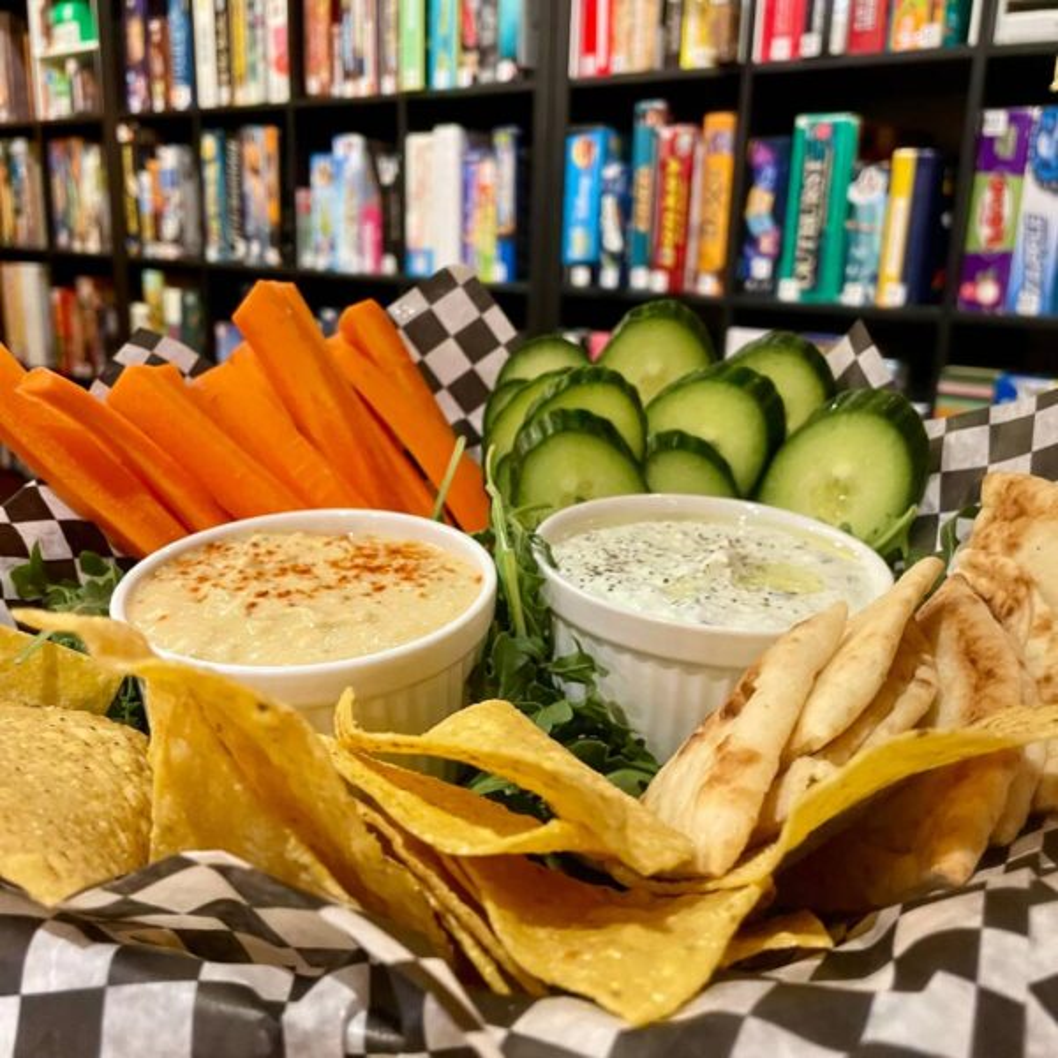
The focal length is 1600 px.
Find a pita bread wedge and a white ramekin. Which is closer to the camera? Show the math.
Pita bread wedge: at (743, 745), depth ≈ 31.2 cm
White ramekin: at (371, 676), depth ≈ 36.1 cm
Comparison: 31.2 < 36.1
Closer: pita bread wedge
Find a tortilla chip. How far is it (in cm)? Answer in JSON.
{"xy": [540, 776], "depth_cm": 29.5}
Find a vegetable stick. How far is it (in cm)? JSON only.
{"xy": [311, 385], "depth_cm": 47.1}
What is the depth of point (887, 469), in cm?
44.7
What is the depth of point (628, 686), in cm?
39.7
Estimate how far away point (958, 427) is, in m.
0.460
